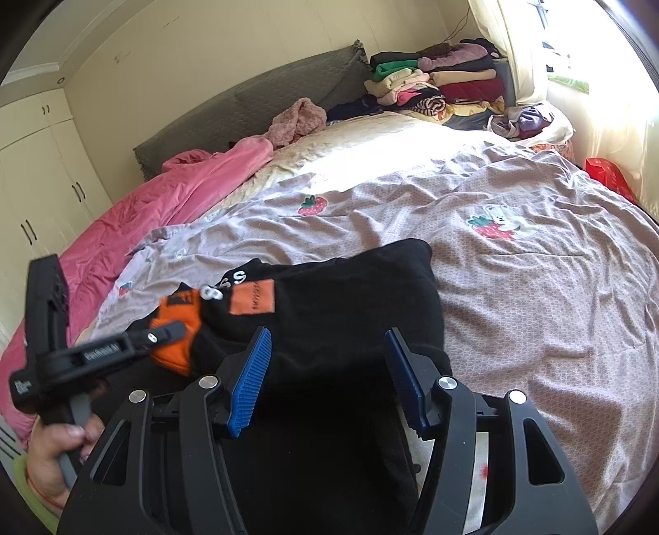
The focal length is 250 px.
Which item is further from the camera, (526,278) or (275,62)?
(275,62)

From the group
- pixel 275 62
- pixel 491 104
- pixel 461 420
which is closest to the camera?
pixel 461 420

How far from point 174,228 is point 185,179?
287mm

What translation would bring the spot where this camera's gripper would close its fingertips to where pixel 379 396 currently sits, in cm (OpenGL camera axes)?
(3.2, -4.4, -1.7)

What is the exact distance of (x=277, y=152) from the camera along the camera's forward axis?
4.329 ft

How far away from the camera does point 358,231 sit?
13.41 inches

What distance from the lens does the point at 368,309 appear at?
184 mm

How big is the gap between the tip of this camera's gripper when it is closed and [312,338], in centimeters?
5.0

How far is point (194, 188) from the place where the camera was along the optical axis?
0.837 meters

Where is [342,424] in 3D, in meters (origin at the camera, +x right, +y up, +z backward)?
(0.010, -0.103, -0.147)

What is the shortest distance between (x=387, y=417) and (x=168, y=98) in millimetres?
2630

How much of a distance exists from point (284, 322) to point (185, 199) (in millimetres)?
846

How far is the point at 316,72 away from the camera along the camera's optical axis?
4.950 ft

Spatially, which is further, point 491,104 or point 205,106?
point 205,106

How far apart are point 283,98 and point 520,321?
80.30 inches

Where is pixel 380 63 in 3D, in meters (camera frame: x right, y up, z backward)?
(0.351, 1.375, -1.232)

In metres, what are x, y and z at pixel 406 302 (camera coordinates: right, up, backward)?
(0.057, -0.023, -0.176)

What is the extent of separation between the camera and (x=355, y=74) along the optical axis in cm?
151.1

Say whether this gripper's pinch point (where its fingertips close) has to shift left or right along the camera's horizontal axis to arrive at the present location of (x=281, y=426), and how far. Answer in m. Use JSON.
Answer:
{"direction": "left", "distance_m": 0.035}

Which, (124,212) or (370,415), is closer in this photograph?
(370,415)

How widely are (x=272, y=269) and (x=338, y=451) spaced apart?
0.230m

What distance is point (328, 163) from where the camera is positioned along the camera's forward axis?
71.3 cm

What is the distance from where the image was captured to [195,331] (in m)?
0.199

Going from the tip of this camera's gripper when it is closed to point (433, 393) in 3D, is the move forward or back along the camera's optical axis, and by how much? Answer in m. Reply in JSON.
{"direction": "back", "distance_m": 0.057}

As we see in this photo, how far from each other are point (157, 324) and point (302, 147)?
44.58 inches

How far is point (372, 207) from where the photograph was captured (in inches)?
15.01

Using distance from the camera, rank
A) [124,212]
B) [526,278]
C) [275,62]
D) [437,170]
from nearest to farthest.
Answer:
[526,278] < [437,170] < [124,212] < [275,62]
